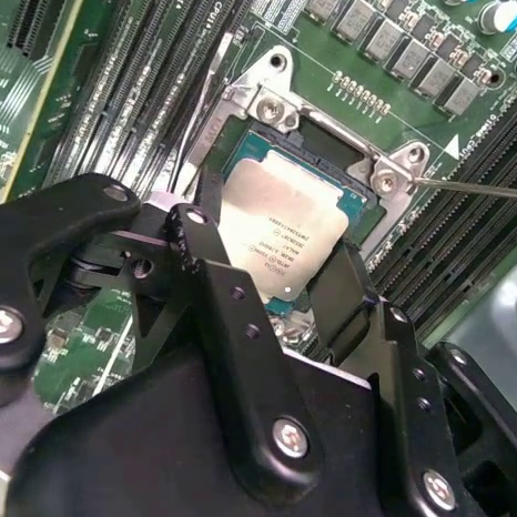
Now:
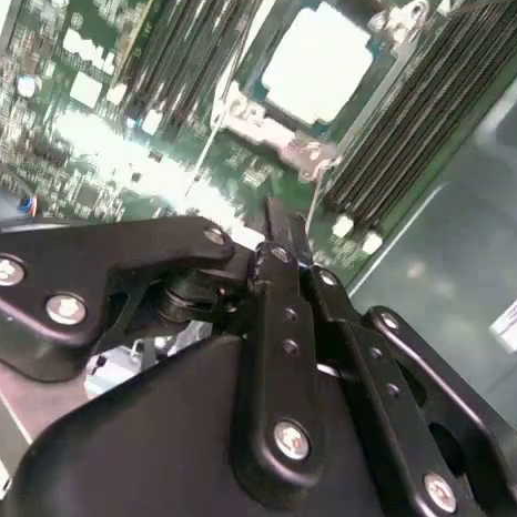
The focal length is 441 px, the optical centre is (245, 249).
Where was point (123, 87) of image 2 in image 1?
hidden
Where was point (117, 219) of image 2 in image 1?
hidden
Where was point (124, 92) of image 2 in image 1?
hidden
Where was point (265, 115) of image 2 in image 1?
hidden
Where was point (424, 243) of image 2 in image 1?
hidden
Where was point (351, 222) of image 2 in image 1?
hidden
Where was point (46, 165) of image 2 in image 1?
out of view
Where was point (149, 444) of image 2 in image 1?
on the gripper
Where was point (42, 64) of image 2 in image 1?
out of view
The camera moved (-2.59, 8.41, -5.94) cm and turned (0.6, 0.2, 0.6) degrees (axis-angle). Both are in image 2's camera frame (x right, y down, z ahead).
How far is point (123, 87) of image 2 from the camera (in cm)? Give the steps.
Same point in image 1: hidden, so can't triangulate
Depth ≈ 20.8 cm
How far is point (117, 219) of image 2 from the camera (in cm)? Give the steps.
Same point in image 1: hidden, so can't triangulate
Depth ≈ 25.8 cm
